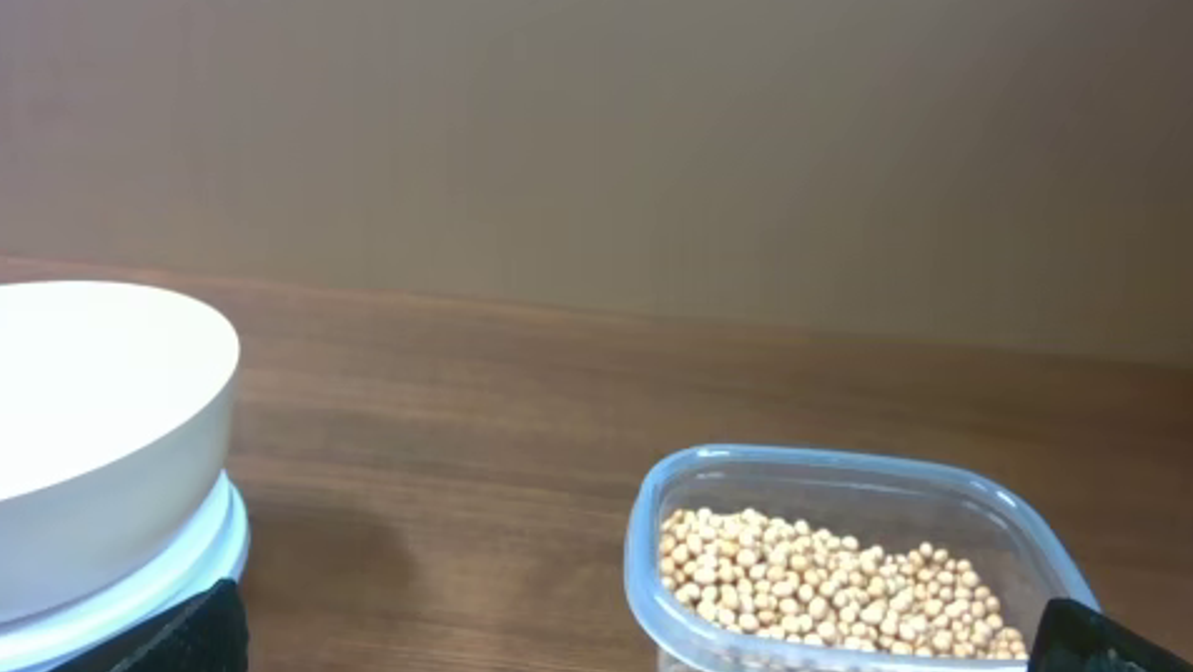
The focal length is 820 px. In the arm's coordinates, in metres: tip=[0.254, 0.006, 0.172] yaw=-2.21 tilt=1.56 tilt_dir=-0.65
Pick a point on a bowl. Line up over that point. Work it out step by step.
Bowl: pixel (38, 389)
Where the gripper would land: below the image
Offset right in the image ≈ -0.258 m
Offset up in the image ≈ 0.241 m
Image right, in the arm's axes = (cos(yaw), sin(yaw)) = (cos(-2.21), sin(-2.21)) = (-0.597, -0.803)
Image up, in the arm's axes = (-sin(yaw), cos(yaw)) = (0.803, -0.597)
Move = offset right * image right + offset up * image up = -0.258 * (-0.597, -0.803) + 0.241 * (0.803, -0.597) = (0.348, 0.063) m
New position = tip + move = (0.254, 0.006) + (0.348, 0.063) = (0.602, 0.069) m
Distance to move = sqrt(0.348^2 + 0.063^2) = 0.354 m
Lined up before moving (within 0.02 m)? 0.354 >= 0.02, so no
